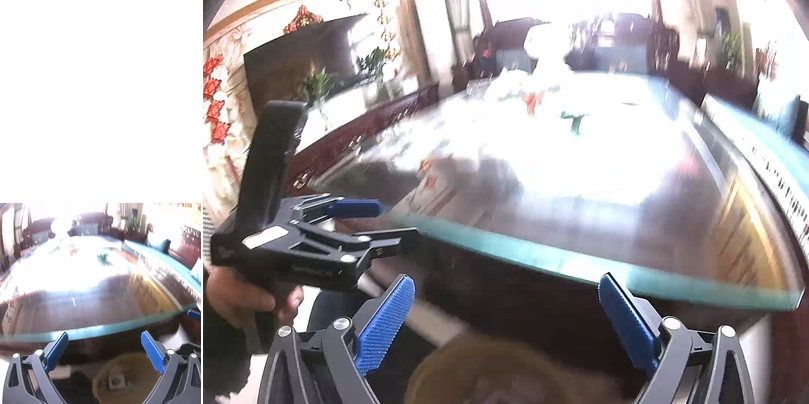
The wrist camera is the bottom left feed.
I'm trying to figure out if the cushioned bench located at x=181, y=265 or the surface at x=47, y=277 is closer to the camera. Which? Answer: The surface at x=47, y=277 is nearer the lens.
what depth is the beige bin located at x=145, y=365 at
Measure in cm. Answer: It's roughly 33.3 centimetres from the lens.
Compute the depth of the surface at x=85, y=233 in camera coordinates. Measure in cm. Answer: Somewhere near 163.9 centimetres.
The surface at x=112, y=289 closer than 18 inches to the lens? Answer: Yes
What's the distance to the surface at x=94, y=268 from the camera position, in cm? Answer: 30.6 centimetres or so.
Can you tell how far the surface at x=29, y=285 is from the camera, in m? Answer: About 0.234 metres.
